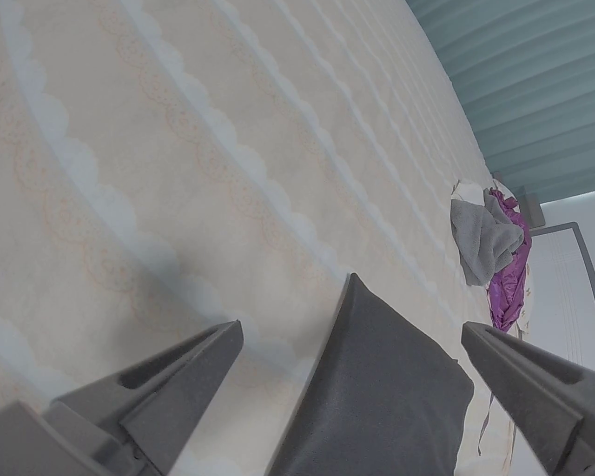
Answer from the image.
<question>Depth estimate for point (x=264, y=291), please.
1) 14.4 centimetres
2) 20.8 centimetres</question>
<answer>1</answer>
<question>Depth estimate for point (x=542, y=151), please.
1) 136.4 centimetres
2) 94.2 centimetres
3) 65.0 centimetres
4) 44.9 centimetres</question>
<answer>2</answer>
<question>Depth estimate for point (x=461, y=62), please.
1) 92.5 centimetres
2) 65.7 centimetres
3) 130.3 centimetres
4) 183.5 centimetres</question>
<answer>1</answer>
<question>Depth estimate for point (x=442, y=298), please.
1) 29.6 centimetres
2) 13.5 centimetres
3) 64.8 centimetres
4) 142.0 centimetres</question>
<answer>1</answer>
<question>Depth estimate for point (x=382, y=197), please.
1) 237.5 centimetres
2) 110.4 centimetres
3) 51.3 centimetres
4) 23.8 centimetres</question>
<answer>4</answer>
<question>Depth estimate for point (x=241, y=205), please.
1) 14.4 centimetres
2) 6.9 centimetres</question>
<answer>1</answer>
